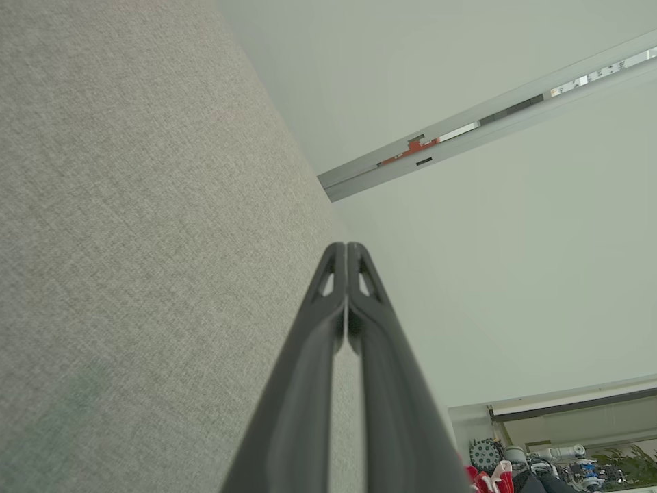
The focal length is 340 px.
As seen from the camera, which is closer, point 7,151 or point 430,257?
point 7,151

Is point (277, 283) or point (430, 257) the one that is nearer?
point (277, 283)

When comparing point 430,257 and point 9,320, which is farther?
point 430,257

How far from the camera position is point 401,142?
70.7 centimetres

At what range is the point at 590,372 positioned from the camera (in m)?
1.021

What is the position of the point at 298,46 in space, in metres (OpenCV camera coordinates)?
(-0.059, -0.392, 0.633)

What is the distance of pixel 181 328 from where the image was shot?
7.23 inches

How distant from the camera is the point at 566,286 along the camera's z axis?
2.785ft

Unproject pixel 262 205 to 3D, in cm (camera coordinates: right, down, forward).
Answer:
(-5.6, -3.5, 28.6)

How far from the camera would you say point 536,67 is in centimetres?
59.0

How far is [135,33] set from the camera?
0.218m

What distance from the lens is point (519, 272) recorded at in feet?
2.777

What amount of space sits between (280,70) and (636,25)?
2.118ft

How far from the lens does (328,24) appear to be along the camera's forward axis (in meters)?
0.605

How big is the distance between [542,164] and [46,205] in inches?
31.72

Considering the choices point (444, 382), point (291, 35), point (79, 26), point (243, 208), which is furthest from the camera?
point (444, 382)

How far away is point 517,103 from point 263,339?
0.667m

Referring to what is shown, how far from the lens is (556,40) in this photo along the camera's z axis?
22.08 inches

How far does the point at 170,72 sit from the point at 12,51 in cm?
10.2

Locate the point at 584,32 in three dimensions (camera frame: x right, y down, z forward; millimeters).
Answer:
(451, -376, 547)

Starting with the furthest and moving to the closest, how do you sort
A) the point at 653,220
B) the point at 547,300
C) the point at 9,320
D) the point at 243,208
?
the point at 547,300 → the point at 653,220 → the point at 243,208 → the point at 9,320

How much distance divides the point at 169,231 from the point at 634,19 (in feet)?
2.617

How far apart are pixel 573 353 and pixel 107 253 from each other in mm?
1222
